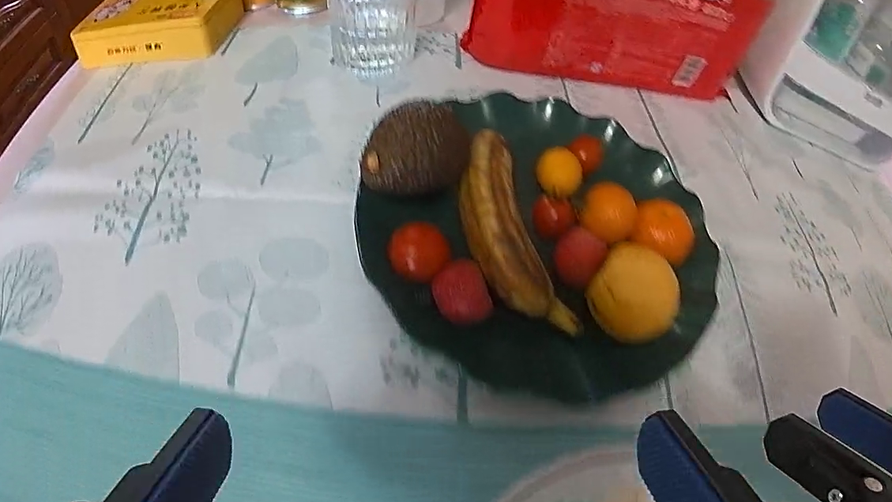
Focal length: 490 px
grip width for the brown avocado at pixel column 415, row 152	2.5 inches.
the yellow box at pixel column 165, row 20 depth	14.8 inches.
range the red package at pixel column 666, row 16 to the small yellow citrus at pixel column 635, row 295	10.8 inches.
